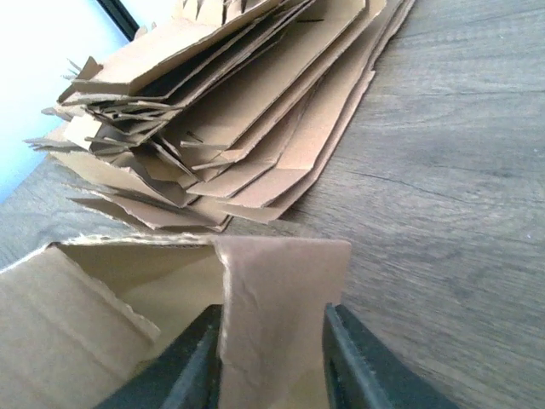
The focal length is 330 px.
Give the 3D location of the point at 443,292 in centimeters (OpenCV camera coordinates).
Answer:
(9.2, 4.7, 17.6)

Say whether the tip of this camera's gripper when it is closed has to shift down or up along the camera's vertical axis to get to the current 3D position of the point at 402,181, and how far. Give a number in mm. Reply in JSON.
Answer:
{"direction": "up", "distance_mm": 50}

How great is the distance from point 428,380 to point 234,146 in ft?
0.742

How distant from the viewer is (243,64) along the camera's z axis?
1.113ft

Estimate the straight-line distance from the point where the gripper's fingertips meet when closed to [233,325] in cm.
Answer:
1.7

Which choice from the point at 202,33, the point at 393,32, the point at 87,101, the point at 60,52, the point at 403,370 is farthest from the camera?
the point at 60,52

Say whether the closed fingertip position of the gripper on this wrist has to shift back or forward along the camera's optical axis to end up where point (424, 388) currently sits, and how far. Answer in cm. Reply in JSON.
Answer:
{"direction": "back", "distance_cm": 4.2}

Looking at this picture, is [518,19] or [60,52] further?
[60,52]

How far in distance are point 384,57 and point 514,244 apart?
0.729ft

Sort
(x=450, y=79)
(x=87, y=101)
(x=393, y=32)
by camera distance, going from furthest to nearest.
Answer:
(x=393, y=32)
(x=87, y=101)
(x=450, y=79)

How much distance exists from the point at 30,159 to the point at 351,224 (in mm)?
660

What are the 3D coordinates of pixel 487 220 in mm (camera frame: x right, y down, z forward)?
(124, 9, 188)

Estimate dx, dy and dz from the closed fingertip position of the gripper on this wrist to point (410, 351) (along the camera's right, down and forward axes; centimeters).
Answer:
(6.9, 4.0, 7.2)

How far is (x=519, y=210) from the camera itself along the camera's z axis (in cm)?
18.3

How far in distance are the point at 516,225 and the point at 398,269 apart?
0.219ft

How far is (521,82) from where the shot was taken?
23.4 centimetres

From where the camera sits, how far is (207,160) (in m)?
0.308

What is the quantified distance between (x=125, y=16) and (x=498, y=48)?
71.2 centimetres

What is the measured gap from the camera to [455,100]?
25.1 cm

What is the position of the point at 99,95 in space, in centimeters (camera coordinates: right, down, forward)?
(-14.5, -9.3, 27.9)

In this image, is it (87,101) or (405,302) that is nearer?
(405,302)

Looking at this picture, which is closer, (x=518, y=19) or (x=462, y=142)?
(x=462, y=142)

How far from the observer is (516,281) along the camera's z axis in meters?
0.164

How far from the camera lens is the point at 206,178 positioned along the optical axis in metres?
0.293

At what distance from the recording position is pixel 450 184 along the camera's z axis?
0.212 m

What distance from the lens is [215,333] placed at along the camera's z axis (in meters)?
0.080

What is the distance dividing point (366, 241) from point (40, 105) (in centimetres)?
68.2
